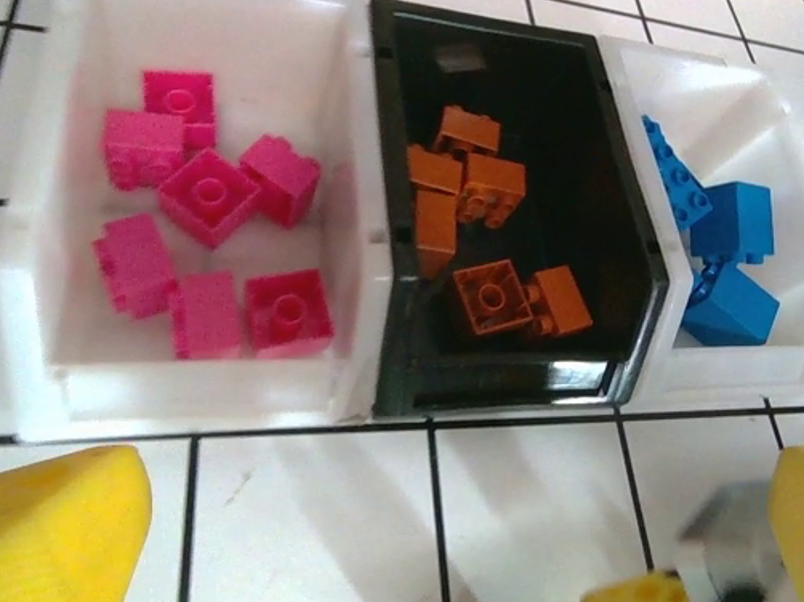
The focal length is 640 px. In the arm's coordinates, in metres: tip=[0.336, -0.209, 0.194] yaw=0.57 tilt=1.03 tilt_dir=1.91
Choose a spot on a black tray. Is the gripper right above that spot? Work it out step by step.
Black tray: at (500, 380)
Going straight down, the gripper lands at: (286, 559)
Error right in the picture ≈ 0.074 m
Error up in the picture ≈ 0.068 m
Picture right, in the arm's axes = (cos(yaw), sin(yaw)) = (cos(0.57), sin(0.57)) = (0.842, 0.540)
Picture up, in the arm's axes = (-sin(yaw), cos(yaw)) = (-0.540, 0.842)
Move = error right × picture right + error up × picture up = 0.074 × (0.842, 0.540) + 0.068 × (-0.540, 0.842) = (0.026, 0.097) m
Target = tip + move = (0.336, -0.209) + (0.026, 0.097) = (0.362, -0.112) m
Distance to move = √(0.026² + 0.097²) = 0.100 m
Lined up (within 0.02 m)? 0.100 ≥ 0.02, so no
